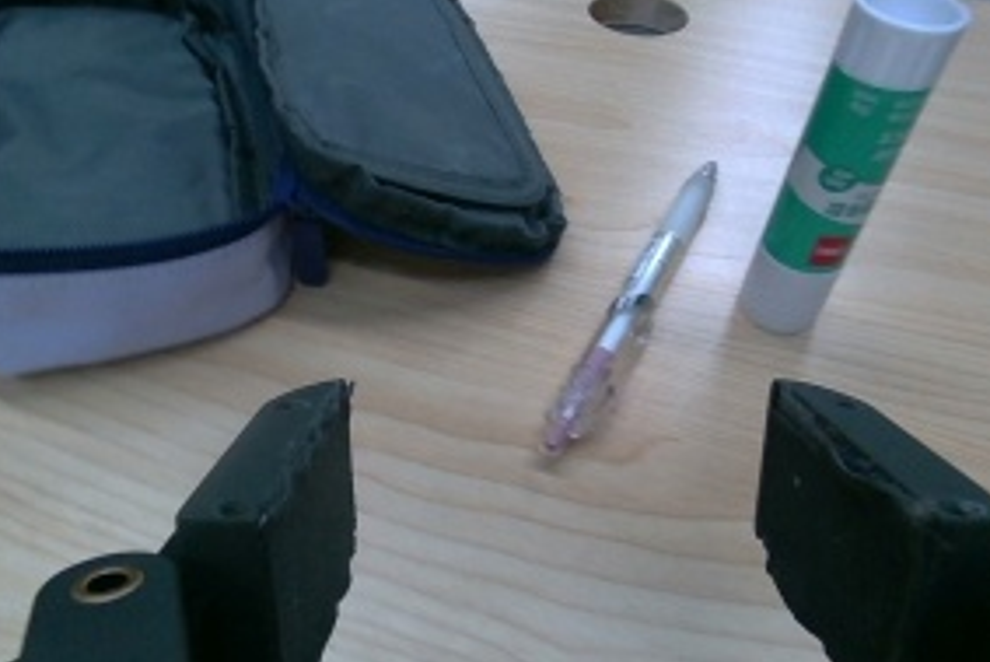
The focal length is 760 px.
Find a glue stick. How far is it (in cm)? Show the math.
Pixel: (907, 19)
Opposite edges: (807, 136), (888, 178)
Size in pixels = sqrt((888 - 807)^2 + (178 - 136)^2) = 91 px
True size: about 2.3 cm
Depth = focal length * true size / size in pixels = 760 * 2.3 / 91 = 19.2 cm
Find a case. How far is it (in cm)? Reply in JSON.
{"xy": [124, 124], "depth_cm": 27.9}
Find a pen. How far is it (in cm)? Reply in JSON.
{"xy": [613, 352], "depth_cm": 22.1}
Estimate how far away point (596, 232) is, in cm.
26.7
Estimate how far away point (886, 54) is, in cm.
17.3
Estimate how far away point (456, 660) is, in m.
0.171
